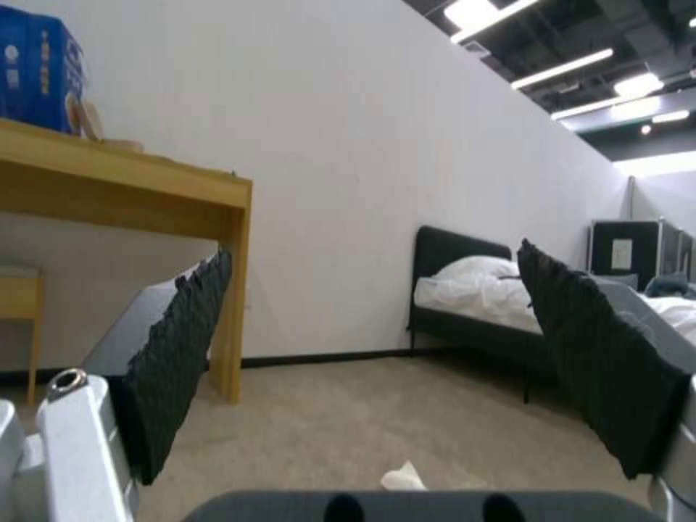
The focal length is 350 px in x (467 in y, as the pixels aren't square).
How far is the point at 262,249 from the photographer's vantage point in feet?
7.202

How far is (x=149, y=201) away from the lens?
166.4 cm

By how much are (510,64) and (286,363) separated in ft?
21.142

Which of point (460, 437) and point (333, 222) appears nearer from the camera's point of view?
point (460, 437)

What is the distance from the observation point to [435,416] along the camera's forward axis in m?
1.786

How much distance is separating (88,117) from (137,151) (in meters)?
0.241

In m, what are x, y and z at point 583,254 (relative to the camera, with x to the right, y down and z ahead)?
(3.328, -0.071, 4.985)

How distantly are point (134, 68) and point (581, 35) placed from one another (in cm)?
681.2

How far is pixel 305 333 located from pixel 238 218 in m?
0.895

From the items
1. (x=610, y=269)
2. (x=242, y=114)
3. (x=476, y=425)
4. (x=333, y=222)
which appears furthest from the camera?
(x=610, y=269)

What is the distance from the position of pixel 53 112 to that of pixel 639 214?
24.021 ft

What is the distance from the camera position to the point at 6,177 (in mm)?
1369

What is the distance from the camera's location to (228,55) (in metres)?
2.018

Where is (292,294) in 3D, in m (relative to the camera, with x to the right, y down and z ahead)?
(-0.370, 0.167, 2.322)

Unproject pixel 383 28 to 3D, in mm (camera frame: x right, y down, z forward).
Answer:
(269, -1338, 2705)

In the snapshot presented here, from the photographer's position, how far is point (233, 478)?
1.103m

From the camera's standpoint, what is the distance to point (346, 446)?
54.74 inches

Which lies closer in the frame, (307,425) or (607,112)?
(307,425)

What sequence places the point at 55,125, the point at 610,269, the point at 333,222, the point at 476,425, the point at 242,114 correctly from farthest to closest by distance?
the point at 610,269
the point at 333,222
the point at 242,114
the point at 476,425
the point at 55,125

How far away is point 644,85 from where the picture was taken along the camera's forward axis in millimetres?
6402

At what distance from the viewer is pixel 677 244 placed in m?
4.625

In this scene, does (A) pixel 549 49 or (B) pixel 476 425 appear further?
(A) pixel 549 49

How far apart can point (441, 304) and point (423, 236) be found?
0.483 meters
